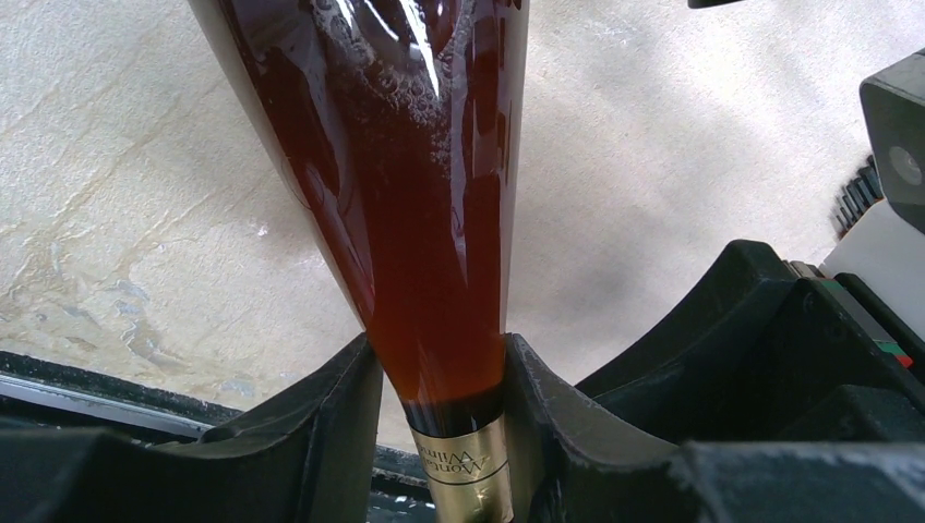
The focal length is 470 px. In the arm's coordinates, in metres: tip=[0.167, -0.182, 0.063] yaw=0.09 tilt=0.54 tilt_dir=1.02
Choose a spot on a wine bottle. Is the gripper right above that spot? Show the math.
Wine bottle: at (376, 82)
Going straight down, the gripper lands at: (445, 341)
Error right in the picture ≈ -0.025 m
Error up in the picture ≈ 0.078 m
Picture right, in the arm's axes = (cos(yaw), sin(yaw)) = (cos(0.09), sin(0.09)) = (0.996, 0.090)
Picture up, in the arm's axes = (-sin(yaw), cos(yaw)) = (-0.090, 0.996)
Move = error right × picture right + error up × picture up = -0.025 × (0.996, 0.090) + 0.078 × (-0.090, 0.996) = (-0.032, 0.075) m
New position = tip + move = (0.167, -0.182) + (-0.032, 0.075) = (0.135, -0.107) m
Length of the move = √((-0.032)² + 0.075²) = 0.082 m
Lined up (within 0.02 m)? 0.082 ≥ 0.02, so no
